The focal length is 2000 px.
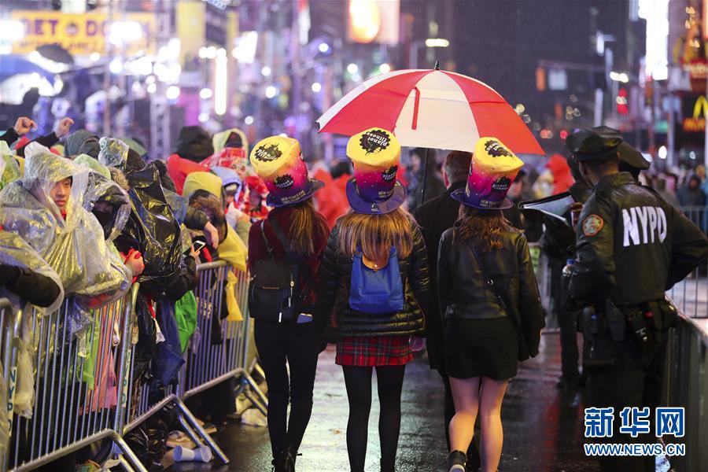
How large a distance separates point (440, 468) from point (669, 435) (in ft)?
5.42

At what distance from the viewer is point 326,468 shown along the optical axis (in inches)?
548

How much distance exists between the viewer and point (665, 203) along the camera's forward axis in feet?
39.1

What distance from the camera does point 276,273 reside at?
1230 centimetres

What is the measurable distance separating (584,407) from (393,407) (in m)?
6.40

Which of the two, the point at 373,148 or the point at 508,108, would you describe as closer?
the point at 373,148

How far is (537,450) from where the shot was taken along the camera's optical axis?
49.4 ft

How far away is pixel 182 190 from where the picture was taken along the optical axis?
16.6 meters

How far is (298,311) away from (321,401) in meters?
6.26

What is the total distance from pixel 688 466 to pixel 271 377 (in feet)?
8.74

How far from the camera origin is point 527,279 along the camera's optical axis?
11.5m

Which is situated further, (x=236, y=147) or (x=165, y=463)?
(x=236, y=147)

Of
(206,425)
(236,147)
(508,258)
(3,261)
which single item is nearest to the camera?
(3,261)

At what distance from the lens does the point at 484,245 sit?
11434 millimetres

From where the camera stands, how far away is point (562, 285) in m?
17.5

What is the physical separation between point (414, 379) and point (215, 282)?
572 centimetres

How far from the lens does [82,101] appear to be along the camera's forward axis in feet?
233

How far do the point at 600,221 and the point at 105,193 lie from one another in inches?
115

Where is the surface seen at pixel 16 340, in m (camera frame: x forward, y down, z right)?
(9.73, 0.51, -1.64)

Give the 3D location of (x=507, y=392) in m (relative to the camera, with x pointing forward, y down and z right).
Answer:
(19.33, 1.52, 1.49)

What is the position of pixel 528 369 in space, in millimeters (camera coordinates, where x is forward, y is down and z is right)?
(22075, 1473, 1925)

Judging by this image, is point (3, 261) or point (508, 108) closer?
point (3, 261)

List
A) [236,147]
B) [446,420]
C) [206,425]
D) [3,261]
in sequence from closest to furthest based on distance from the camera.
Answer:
[3,261] < [446,420] < [206,425] < [236,147]
